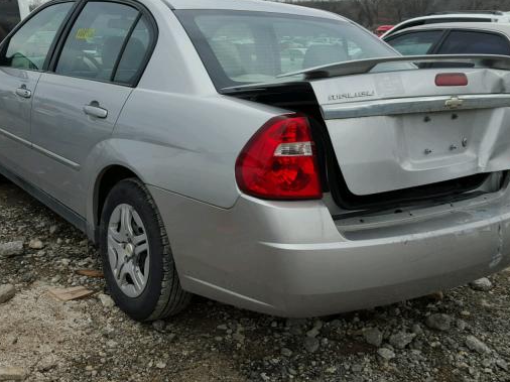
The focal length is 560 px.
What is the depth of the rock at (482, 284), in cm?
311.5
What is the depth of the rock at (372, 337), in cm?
254.5
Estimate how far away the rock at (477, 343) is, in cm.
251.6
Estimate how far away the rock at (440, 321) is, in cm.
268.8
